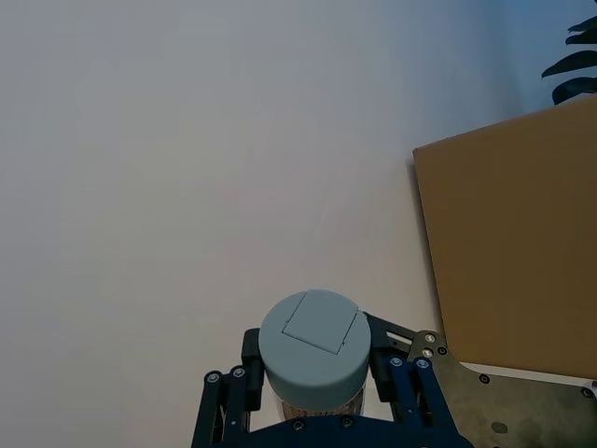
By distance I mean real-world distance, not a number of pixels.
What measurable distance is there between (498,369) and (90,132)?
89.1 cm

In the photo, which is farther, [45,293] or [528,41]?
[528,41]

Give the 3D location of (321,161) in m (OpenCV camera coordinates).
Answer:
(0.039, -0.105, 0.687)

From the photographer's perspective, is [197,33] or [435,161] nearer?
[197,33]

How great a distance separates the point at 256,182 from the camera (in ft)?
1.882

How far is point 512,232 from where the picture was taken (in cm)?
77.3

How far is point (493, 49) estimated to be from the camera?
161.3cm

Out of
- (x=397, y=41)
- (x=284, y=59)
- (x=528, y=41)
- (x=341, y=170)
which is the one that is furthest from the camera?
(x=528, y=41)

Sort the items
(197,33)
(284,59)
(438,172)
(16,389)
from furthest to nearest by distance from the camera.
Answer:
(438,172)
(284,59)
(197,33)
(16,389)

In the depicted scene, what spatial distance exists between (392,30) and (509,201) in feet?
1.727

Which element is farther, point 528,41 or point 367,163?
point 528,41

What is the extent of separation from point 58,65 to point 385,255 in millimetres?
648

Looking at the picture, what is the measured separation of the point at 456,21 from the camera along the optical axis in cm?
132.3

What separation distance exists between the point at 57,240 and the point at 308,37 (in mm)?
556

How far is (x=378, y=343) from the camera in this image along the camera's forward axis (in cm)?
16.5

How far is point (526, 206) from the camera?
0.753 m

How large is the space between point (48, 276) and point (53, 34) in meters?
0.260

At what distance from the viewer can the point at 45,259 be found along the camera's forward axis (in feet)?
1.204

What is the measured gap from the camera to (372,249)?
2.500 feet

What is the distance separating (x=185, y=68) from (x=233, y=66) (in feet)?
0.286

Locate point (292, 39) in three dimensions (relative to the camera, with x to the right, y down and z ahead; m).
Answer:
(-0.014, -0.325, 0.666)

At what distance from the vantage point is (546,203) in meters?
0.734

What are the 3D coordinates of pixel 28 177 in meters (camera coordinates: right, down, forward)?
(-0.273, -0.041, 0.365)
